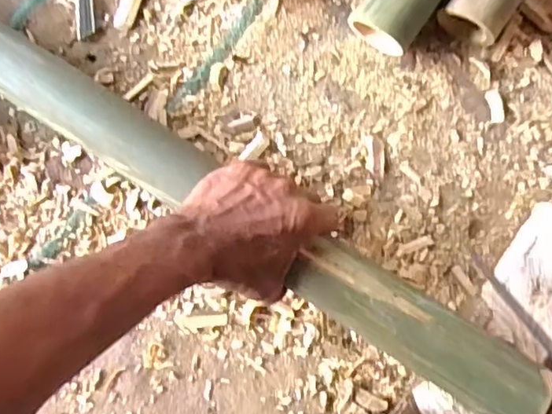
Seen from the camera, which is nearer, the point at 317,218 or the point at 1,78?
the point at 317,218

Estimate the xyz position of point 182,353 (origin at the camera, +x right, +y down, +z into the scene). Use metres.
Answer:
(-0.089, 0.140, 0.539)

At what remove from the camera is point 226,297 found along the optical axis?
545 mm

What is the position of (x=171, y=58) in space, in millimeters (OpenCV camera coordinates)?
(-108, -151, 584)

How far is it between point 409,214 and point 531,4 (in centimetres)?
23.6

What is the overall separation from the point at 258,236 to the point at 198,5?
28.9cm

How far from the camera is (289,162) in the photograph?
562 mm

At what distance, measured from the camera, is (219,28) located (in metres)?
0.587

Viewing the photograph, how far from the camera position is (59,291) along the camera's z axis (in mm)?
327

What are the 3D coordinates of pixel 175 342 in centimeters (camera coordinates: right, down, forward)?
(-9.6, 12.9, 54.0)

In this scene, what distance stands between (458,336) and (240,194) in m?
0.198

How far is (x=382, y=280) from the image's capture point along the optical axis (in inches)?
18.17

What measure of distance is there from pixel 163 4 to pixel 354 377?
1.368 ft

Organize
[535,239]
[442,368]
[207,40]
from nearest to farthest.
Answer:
[442,368]
[535,239]
[207,40]

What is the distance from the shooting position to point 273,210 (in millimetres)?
439

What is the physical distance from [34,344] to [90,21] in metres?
0.398

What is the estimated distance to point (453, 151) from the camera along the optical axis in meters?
0.564

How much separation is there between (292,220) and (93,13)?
0.328 meters

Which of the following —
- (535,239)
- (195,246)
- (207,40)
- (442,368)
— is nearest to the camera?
(195,246)

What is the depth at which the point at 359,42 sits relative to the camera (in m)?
0.580

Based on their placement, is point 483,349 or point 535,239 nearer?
point 483,349

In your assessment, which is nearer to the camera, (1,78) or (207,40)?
(1,78)

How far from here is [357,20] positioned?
0.534 meters
